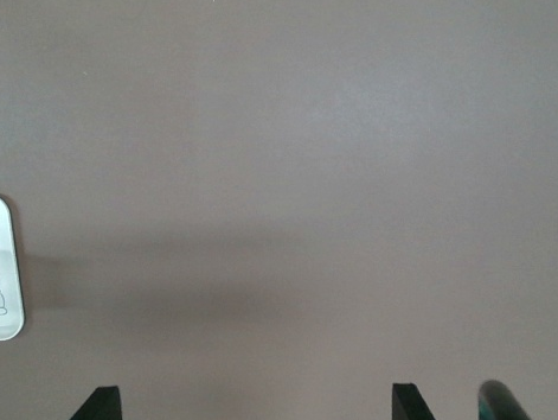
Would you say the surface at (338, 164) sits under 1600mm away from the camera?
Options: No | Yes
Yes
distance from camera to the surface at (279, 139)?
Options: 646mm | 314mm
646mm
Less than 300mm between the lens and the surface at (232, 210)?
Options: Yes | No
No
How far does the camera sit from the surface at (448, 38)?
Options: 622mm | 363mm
622mm
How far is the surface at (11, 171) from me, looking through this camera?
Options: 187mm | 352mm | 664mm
664mm
